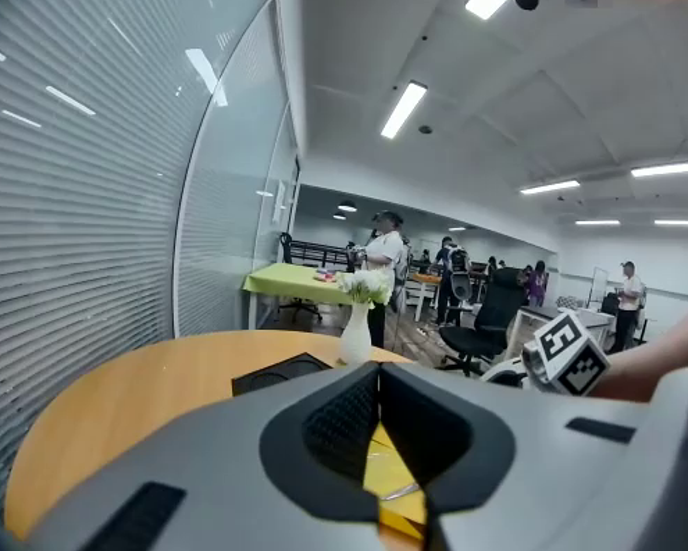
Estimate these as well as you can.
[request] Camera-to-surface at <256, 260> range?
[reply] 196 centimetres
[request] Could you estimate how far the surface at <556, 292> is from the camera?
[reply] 484 centimetres
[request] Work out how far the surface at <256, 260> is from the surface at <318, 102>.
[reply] 314 centimetres
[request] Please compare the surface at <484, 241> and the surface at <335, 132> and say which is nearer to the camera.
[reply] the surface at <335, 132>
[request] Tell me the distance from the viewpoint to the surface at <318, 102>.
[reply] 307 centimetres
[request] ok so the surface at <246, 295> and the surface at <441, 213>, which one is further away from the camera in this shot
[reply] the surface at <441, 213>
